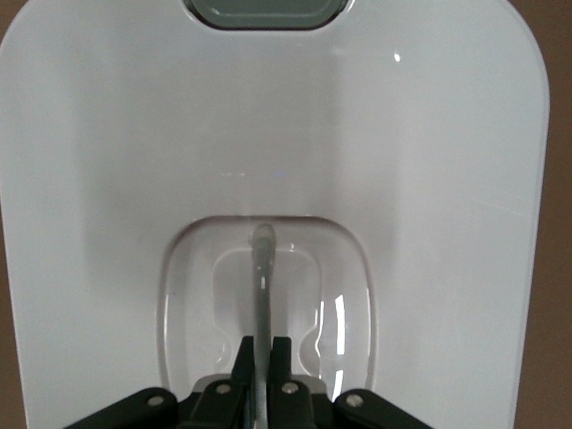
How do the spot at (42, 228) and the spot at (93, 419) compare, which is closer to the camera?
spot at (93, 419)
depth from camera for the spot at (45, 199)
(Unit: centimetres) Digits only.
16
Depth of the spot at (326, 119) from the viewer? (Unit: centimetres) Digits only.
15
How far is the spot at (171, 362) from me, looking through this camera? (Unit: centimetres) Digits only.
17
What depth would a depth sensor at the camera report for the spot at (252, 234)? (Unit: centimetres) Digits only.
16
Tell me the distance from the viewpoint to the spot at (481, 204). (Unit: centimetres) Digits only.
16
